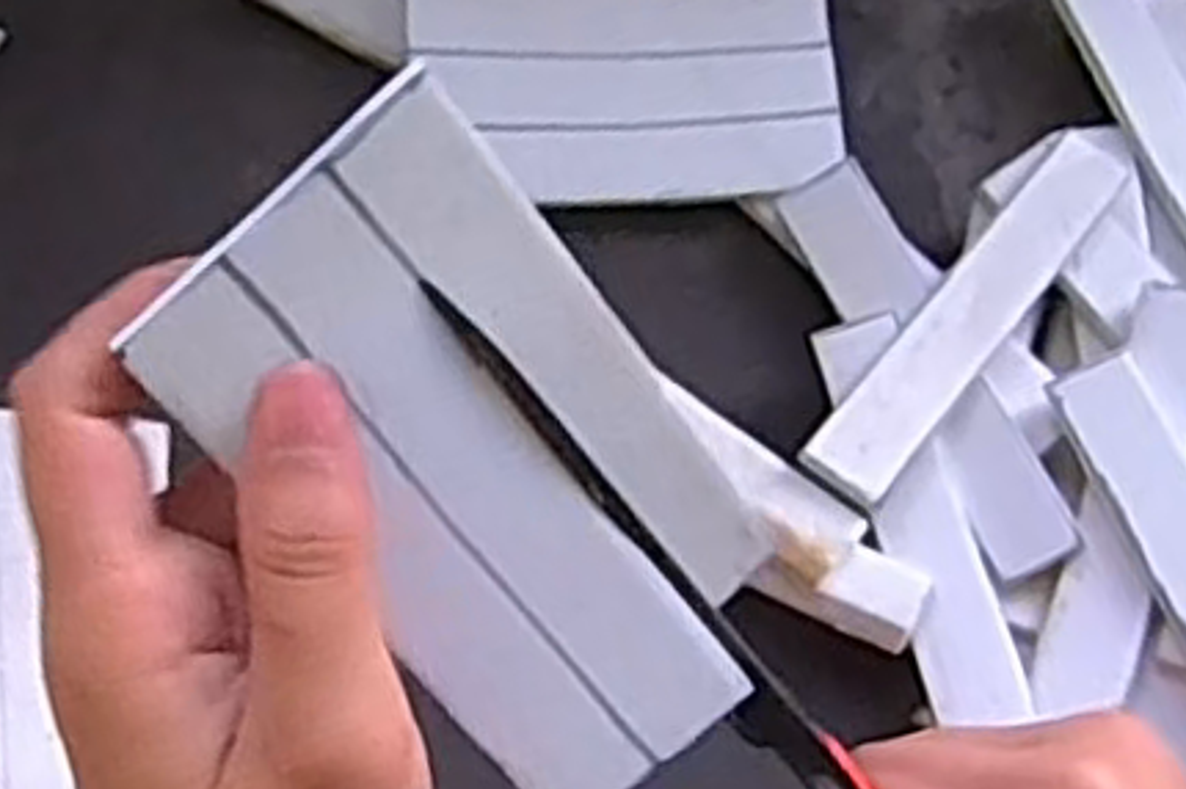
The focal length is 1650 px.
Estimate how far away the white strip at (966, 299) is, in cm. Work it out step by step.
Opposite edges: (1103, 145), (831, 487)
True span ≈ 10.2 cm
Span in pixels = √((1103 - 831)² + (487 - 145)²) = 437 px
Distance from the camera = focal length · true span / span in pixels = 1650 · 10.2 / 437 = 38.5 cm
